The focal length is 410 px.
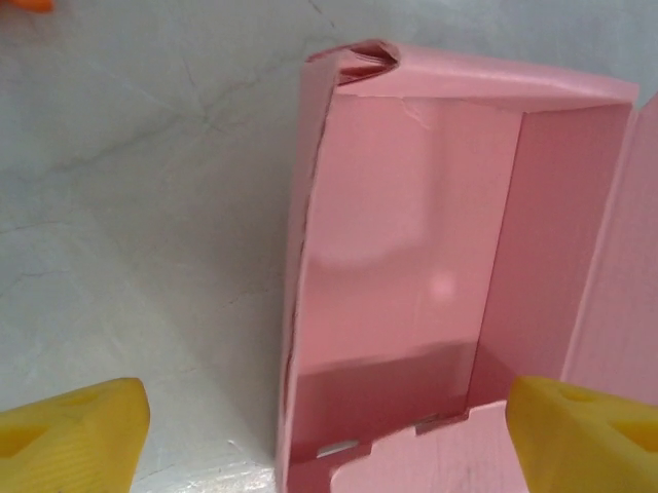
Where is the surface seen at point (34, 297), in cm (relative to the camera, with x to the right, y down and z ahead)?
(-9.0, 1.5, 12.5)

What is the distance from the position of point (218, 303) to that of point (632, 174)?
0.503 ft

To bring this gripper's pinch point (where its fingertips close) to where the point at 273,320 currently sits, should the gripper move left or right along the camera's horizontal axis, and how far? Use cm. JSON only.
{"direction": "left", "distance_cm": 2.0}

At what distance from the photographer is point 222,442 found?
151 millimetres

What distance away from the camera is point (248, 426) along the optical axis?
15.5 cm

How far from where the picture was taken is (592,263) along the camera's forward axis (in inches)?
5.87

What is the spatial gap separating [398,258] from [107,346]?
0.111 meters

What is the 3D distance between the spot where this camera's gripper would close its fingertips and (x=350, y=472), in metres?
0.051

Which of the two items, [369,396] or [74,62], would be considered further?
[369,396]

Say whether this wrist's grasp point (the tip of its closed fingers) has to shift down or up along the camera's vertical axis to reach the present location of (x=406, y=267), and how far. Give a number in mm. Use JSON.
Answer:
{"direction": "up", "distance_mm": 27}

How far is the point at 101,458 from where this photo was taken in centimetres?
7.6

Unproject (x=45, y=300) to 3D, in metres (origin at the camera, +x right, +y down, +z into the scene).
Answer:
(-0.087, 0.017, 0.126)

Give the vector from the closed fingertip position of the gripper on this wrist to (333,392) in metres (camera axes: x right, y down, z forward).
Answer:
(0.003, 0.024, 0.072)

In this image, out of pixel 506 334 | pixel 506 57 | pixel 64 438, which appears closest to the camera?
pixel 64 438

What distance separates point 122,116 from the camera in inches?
5.33

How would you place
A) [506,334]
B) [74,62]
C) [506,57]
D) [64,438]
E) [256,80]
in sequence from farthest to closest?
[506,57]
[506,334]
[256,80]
[74,62]
[64,438]

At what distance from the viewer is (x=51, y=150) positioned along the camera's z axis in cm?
12.7

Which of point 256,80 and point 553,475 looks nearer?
point 553,475

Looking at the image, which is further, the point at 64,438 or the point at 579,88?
the point at 579,88

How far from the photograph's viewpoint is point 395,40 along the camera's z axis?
0.602ft

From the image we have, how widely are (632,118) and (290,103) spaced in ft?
0.400

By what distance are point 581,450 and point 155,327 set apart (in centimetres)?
12.5

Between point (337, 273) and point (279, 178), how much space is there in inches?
1.74

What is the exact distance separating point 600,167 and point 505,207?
4.1 centimetres

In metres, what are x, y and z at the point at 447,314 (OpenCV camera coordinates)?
(0.056, 0.030, 0.181)

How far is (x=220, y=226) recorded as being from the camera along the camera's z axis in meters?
0.150

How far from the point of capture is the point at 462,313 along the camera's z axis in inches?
7.28
